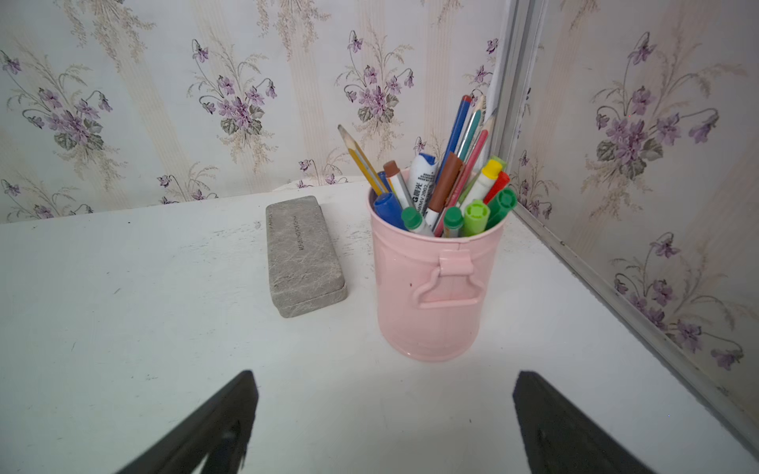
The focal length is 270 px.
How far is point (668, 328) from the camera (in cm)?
27.8
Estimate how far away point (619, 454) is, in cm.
6.1
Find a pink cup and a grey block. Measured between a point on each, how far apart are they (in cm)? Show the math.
Pink cup: at (431, 272), depth ~ 16.6 cm
Grey block: at (306, 282), depth ~ 24.3 cm
Gap in the image plane ~ 10.1 cm
Depth gap = 24.3 - 16.6 = 7.7 cm
Total distance = sqrt(gap in the image plane**2 + depth gap**2) = sqrt(10.1**2 + 7.7**2) = 12.7 cm
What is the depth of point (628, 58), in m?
0.297
